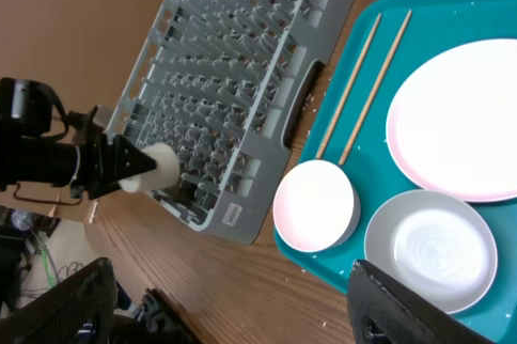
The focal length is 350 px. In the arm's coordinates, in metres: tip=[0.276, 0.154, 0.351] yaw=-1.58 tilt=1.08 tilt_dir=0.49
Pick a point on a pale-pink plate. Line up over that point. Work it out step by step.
Pale-pink plate: pixel (481, 115)
Spot straight below the gripper: (470, 307)
Offset right in the picture ~ 0.057 m
Offset up in the picture ~ 0.194 m
Picture right, in the arm's axes = (cos(yaw), sin(yaw)) = (cos(-1.58), sin(-1.58)) = (-0.009, -1.000)
Picture up, in the arm's axes = (-sin(yaw), cos(yaw)) = (1.000, -0.009)
Move = offset right * picture right + offset up * picture up = 0.057 * (-0.009, -1.000) + 0.194 * (1.000, -0.009) = (0.193, -0.059) m
New position = tip + move = (0.276, 0.154) + (0.193, -0.059) = (0.469, 0.095) m
Distance to move = sqrt(0.193**2 + (-0.059)**2) = 0.202 m
Lined up before moving (within 0.02 m)? 0.202 >= 0.02, so no
